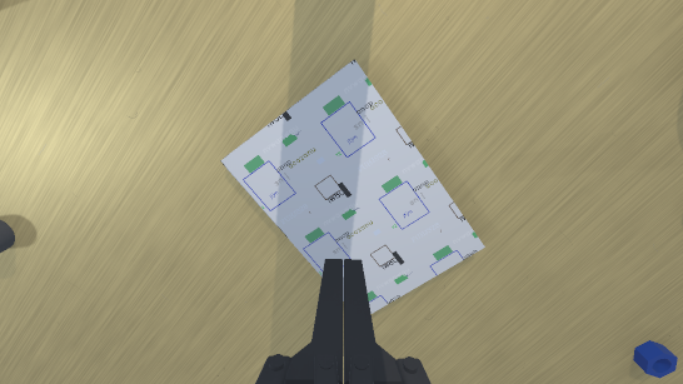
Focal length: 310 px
Input: Along the hand's own axes, what displacement gets it to the book? [centimetres] A rough figure will do.
Output: Right by 1 cm, up by 1 cm, forward by 9 cm
Input: Find the distance between pixel (223, 119) and the camera. [centimetres] A rough figure will do.
Output: Around 24 cm
Input: Tell me whether the hand should shift up or down, as the wrist camera sees it, to point at the nut.
Output: Down
Input: Hey, is the hand aimed at pixel (290, 174) to within about 3 cm? Answer yes or no.
Output: No
